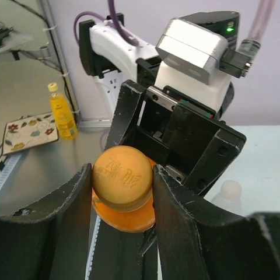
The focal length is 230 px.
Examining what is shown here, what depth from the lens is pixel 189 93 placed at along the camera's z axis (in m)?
0.196

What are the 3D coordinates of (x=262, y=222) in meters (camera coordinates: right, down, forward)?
(0.018, 0.012, 0.034)

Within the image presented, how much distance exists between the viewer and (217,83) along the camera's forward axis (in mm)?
180

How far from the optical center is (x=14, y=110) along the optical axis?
0.977 meters

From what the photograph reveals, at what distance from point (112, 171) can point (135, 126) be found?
3.65 inches

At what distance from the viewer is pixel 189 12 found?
2.201 feet

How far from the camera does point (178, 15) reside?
67.8cm

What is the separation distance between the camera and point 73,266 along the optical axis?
0.263ft

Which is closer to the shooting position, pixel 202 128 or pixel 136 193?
pixel 136 193

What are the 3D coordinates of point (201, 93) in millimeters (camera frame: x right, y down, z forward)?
(50, -38, 189)

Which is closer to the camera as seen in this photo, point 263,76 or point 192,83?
point 192,83

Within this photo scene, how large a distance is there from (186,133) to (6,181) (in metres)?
0.734

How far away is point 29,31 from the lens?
0.711m

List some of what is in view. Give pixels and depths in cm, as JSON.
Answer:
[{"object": "white cap", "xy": [231, 190], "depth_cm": 39.1}]

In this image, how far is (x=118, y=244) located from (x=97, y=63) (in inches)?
16.82

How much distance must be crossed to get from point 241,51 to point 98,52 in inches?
13.14

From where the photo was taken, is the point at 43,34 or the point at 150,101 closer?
the point at 150,101

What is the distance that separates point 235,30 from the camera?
0.723 feet
